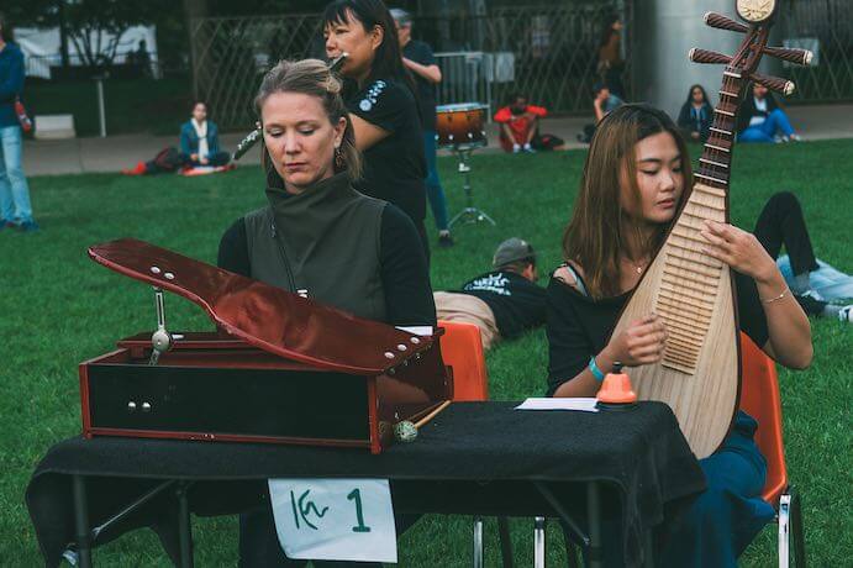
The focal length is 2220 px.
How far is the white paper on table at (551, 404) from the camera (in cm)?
466.1
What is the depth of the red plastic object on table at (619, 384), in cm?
449.0
